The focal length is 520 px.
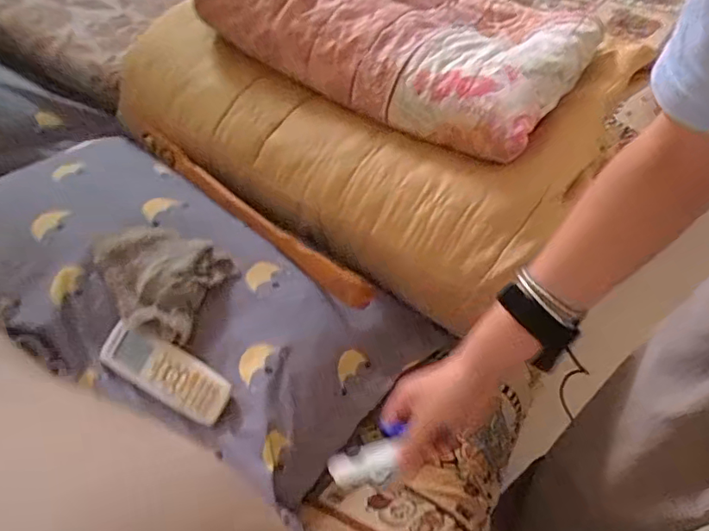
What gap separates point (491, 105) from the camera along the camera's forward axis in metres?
0.61

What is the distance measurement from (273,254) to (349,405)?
0.20 meters

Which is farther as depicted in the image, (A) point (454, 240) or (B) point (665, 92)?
(A) point (454, 240)

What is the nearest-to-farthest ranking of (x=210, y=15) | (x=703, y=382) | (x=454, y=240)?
(x=703, y=382)
(x=454, y=240)
(x=210, y=15)

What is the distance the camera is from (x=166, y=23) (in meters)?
0.78

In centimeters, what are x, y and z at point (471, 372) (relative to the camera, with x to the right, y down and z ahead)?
(10.0, 9.2, 44.6)

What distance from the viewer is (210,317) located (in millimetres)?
585

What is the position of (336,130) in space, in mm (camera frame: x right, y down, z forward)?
(-23, -179, 692)

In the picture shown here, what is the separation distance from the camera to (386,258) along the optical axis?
0.64 meters

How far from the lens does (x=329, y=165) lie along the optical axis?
26.93 inches

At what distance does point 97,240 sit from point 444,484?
49.1 centimetres

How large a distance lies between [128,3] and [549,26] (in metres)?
0.83

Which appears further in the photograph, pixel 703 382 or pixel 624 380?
pixel 624 380

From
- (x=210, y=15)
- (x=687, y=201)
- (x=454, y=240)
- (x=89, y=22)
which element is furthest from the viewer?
(x=89, y=22)

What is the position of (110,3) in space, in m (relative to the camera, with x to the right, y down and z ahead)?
(-0.501, -0.540, 1.075)

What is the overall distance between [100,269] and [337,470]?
0.35 metres

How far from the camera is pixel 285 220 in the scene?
0.69 meters

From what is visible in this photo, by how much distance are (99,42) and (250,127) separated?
0.47m

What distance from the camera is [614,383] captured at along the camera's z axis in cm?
64.6

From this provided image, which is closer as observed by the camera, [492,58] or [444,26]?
[492,58]

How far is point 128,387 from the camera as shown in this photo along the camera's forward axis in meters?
0.56

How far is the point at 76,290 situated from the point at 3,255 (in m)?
0.12

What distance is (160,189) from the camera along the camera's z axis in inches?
29.32
